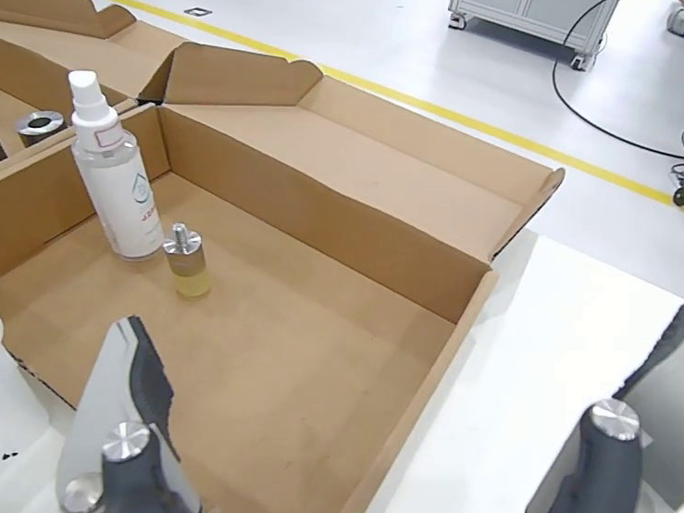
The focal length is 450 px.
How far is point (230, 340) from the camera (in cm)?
31.9
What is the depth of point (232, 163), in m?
0.382
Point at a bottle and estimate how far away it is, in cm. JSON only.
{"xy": [106, 152], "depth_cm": 28.2}
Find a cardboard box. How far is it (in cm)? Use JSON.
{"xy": [354, 223], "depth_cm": 35.4}
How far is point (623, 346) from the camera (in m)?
0.375
